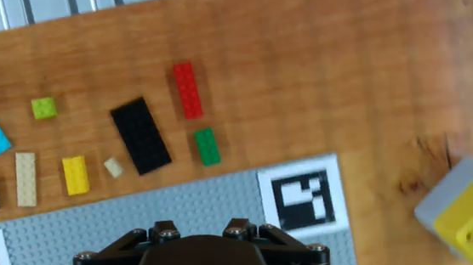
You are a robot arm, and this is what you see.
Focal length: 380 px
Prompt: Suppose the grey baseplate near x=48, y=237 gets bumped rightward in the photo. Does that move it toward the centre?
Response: yes

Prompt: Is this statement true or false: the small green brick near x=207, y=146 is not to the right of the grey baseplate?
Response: false

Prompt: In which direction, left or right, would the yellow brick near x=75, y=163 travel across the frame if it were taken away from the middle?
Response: left

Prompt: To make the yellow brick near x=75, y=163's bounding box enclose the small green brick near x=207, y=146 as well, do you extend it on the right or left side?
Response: right

